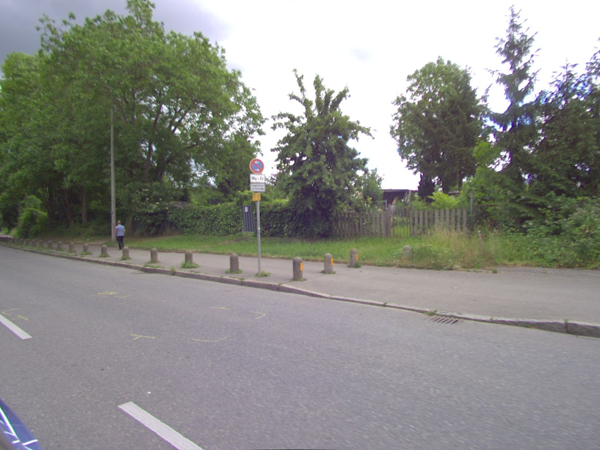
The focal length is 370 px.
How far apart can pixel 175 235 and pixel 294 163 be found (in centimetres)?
1164

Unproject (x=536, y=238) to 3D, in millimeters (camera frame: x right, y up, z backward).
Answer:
(7370, -401, -11762)

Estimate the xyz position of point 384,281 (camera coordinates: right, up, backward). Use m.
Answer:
(2.11, -1.35, -9.32)

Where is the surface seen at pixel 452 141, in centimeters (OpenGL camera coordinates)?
(1095, 586, -2708)

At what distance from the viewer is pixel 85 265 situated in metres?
16.5

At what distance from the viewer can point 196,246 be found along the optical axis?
2111cm

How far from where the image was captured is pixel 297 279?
364 inches

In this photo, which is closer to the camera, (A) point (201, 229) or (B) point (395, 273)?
(B) point (395, 273)

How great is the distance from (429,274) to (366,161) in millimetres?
9740

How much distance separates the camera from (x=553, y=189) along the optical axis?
13.8 meters

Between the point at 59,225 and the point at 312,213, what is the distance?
3506 cm

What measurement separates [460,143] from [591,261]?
17911 mm

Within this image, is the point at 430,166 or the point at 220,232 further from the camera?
the point at 430,166

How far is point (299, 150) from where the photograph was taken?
18029 mm

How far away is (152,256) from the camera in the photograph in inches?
696

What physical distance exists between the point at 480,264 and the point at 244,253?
950 centimetres

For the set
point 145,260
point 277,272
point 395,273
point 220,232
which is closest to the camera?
point 395,273

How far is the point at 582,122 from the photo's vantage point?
43.8 feet

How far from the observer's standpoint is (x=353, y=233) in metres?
19.0

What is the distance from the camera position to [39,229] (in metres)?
45.3

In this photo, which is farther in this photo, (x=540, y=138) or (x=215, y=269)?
(x=540, y=138)

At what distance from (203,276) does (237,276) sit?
44.1 inches

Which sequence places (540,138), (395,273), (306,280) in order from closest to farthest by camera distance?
(306,280) < (395,273) < (540,138)
